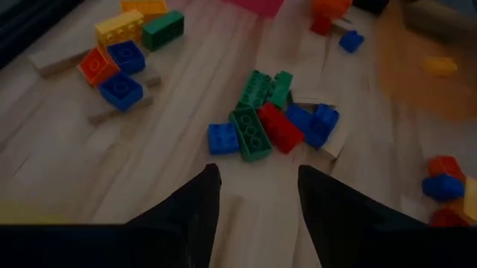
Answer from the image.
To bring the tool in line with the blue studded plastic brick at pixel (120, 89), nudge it left.
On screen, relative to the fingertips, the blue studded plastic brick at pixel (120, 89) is higher.
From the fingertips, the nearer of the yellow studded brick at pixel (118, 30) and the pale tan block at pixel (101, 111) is the pale tan block.
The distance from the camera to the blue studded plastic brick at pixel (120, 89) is 0.265 m.
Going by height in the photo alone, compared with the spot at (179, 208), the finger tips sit higher.
